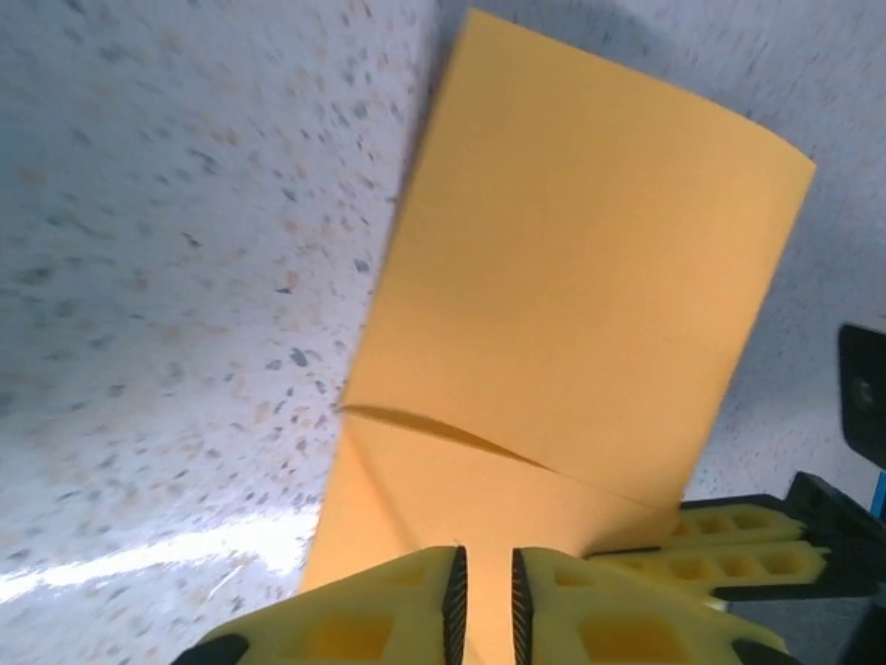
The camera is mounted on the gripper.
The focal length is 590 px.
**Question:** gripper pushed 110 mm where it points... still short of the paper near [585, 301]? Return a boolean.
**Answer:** false

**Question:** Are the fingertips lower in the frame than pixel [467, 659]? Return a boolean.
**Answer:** false

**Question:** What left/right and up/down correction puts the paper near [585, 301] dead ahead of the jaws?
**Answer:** 24 mm to the right; 18 mm up

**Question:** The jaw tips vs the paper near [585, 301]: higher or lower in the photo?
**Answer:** lower

